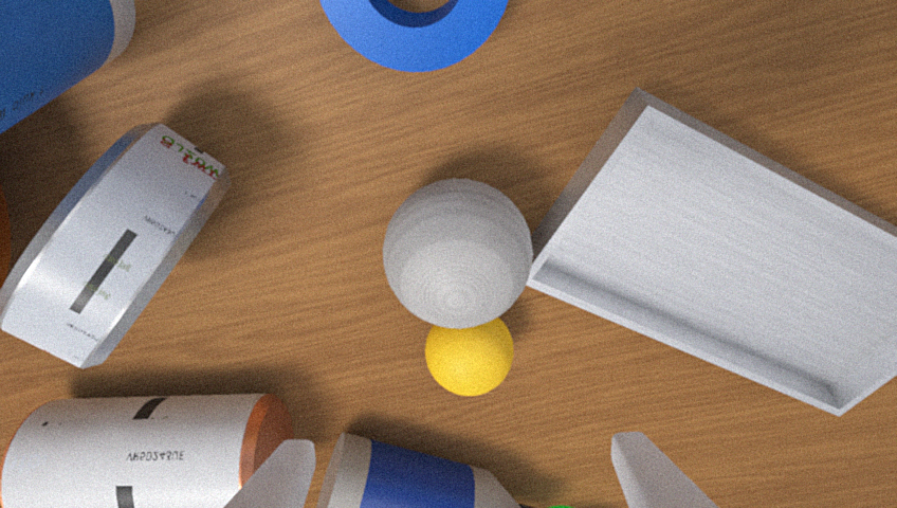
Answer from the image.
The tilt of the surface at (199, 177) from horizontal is 90 deg.
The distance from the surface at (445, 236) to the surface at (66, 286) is 114 millimeters.
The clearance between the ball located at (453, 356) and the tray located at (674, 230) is 23 millimeters.
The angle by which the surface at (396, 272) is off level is 51 deg.
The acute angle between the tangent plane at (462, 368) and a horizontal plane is 23 deg.
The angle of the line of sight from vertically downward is 36 deg.
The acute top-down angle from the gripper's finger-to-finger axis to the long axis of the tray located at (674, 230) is 28 deg.
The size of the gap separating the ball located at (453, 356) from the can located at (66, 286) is 104 millimeters.
